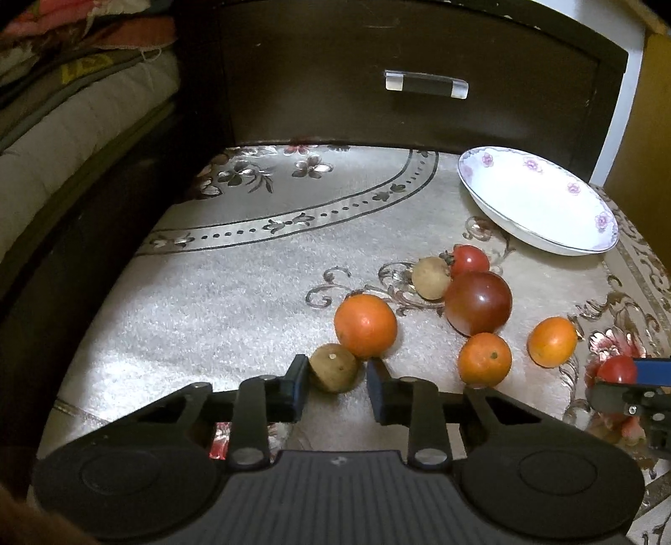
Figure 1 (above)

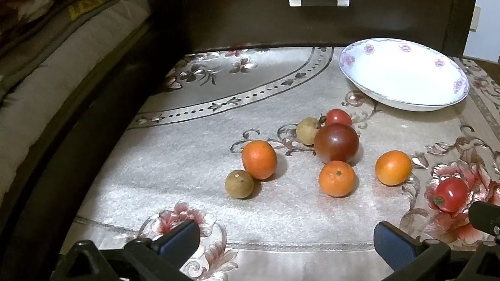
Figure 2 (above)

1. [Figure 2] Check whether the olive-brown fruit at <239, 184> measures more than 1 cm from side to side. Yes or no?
yes
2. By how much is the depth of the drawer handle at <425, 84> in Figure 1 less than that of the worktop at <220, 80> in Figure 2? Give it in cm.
11.0 cm
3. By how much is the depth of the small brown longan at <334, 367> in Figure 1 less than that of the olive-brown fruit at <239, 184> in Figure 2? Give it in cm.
7.3 cm
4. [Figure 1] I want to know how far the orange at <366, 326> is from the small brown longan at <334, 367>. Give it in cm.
2.5 cm
